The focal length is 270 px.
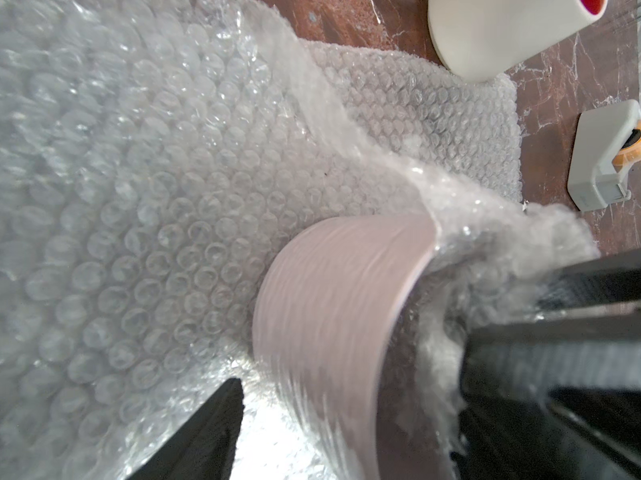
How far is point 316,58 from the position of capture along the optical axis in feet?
0.51

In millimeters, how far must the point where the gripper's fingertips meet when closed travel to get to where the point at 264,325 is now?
46

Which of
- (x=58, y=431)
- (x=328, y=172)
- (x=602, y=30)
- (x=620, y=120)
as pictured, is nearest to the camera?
(x=58, y=431)

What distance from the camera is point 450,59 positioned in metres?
0.19

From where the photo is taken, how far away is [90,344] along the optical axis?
0.359ft

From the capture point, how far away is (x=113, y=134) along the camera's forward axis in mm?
113

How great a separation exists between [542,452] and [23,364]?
0.16 metres

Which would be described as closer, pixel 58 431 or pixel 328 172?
pixel 58 431

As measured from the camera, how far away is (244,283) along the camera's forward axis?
13.4 centimetres

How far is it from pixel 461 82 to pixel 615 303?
0.670 feet

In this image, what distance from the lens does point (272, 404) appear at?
138 mm

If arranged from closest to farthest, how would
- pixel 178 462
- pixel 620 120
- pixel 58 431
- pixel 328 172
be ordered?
pixel 178 462 < pixel 58 431 < pixel 328 172 < pixel 620 120

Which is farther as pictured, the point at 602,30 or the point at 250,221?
the point at 602,30

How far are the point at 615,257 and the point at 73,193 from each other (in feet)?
0.60

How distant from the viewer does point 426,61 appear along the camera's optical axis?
195 mm

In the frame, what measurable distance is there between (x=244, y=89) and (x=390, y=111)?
0.313ft

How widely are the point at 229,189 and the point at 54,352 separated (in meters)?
0.09

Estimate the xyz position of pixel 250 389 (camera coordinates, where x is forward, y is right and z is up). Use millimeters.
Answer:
(134, -34, -68)

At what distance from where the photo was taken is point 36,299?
103 millimetres

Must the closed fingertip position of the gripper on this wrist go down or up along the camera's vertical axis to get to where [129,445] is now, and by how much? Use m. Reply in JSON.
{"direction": "down", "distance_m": 0.027}

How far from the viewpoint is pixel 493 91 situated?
0.767 ft

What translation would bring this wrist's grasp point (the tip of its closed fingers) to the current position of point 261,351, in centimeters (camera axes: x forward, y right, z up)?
(3.1, -3.4, 0.2)

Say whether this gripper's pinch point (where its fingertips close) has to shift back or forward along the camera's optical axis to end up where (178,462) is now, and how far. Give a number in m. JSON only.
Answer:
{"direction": "back", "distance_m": 0.032}

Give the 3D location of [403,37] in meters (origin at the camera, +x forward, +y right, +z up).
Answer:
(0.185, 0.059, 0.135)

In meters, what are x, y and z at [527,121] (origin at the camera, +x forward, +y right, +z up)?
(0.261, 0.214, 0.115)

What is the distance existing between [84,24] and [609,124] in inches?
18.28

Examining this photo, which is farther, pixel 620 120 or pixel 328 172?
pixel 620 120
